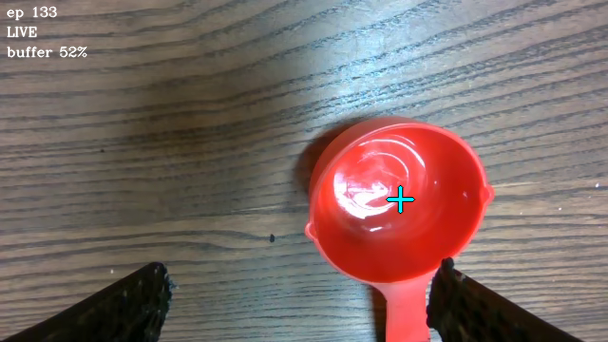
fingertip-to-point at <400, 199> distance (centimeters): 6.3
